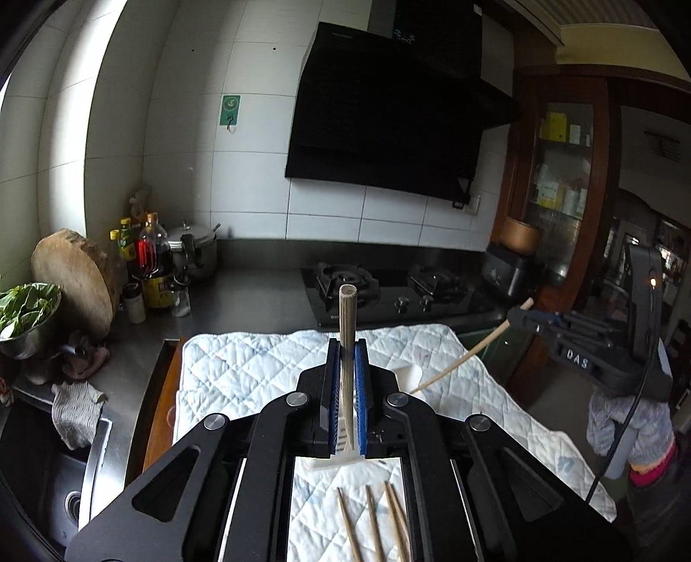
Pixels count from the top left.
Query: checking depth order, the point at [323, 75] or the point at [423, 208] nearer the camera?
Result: The point at [323, 75].
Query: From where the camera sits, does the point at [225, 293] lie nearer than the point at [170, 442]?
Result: No.
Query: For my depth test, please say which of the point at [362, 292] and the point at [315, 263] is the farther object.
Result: The point at [315, 263].
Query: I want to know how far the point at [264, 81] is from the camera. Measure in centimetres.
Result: Roughly 79.4 cm.
